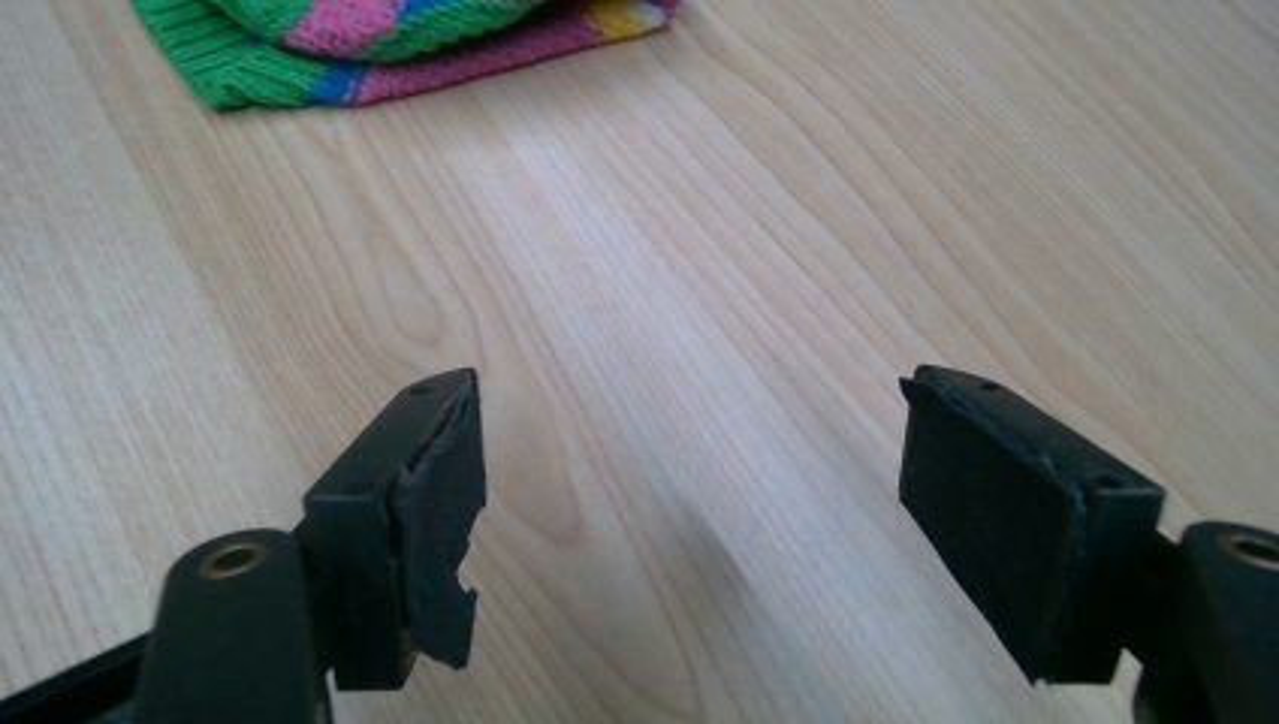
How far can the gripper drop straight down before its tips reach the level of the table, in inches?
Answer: 1.2 in
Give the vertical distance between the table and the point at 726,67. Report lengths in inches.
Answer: 0.0 in
